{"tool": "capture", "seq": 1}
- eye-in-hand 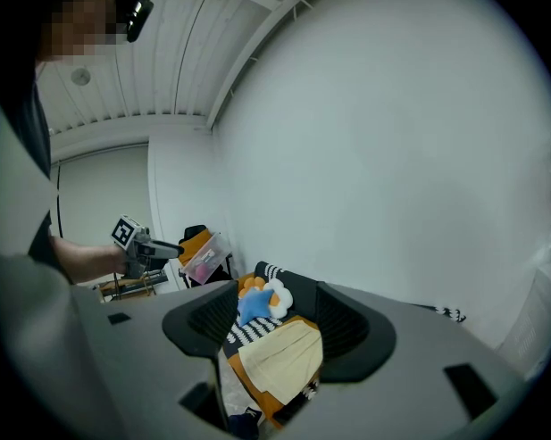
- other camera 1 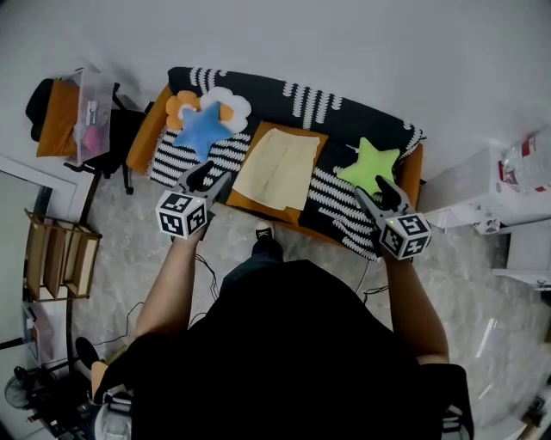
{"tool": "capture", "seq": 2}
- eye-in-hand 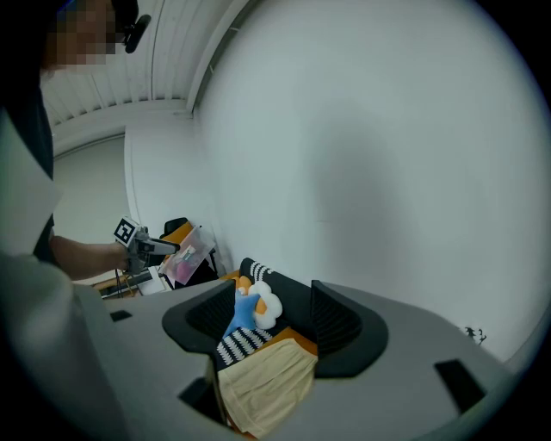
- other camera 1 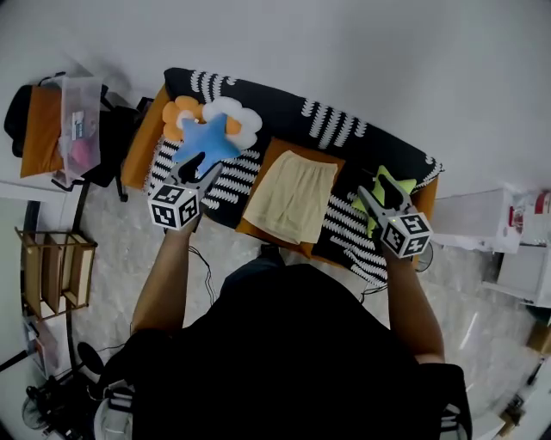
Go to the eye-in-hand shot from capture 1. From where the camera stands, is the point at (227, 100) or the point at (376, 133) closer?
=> The point at (376, 133)
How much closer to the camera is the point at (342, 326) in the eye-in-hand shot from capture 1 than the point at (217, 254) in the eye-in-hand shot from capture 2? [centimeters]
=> 167.3 centimeters
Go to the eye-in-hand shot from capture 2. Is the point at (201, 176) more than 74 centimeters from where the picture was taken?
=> Yes
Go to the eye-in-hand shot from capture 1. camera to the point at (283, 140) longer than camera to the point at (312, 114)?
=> Yes
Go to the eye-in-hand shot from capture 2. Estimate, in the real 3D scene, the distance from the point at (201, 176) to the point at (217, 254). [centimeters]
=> About 115.9 centimeters
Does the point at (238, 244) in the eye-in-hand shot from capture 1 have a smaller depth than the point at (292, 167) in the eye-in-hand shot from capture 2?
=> No
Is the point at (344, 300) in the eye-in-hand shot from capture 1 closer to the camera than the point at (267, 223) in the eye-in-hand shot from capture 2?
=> Yes
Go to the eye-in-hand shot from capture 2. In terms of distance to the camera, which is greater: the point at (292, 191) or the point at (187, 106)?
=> The point at (187, 106)
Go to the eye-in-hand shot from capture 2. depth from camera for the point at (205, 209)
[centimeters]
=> About 174.5 centimeters
